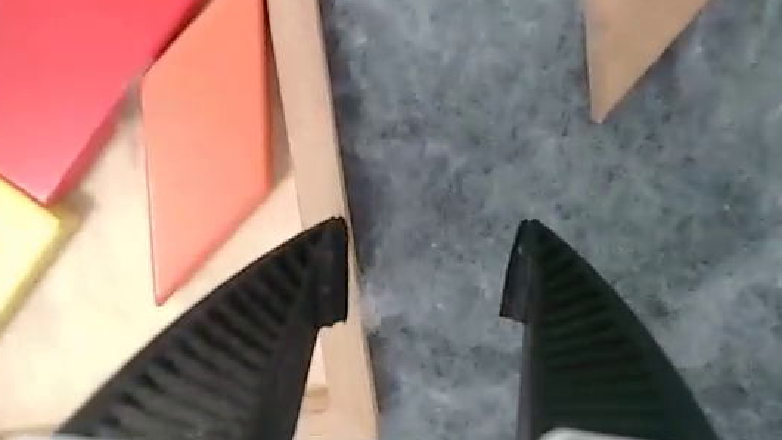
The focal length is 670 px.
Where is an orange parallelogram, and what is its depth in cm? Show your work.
Position in the image: (211, 127)
Opposite edges: (142, 134), (271, 130)
Size in pixels = √((271 - 142)² + (134 - 130)²) = 129 px
Actual size ≈ 2.8 cm
Depth = focal length · actual size / size in pixels = 670 · 2.8 / 129 = 14.5 cm
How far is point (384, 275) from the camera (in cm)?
15.6
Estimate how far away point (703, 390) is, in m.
0.159
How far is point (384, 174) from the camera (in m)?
0.154
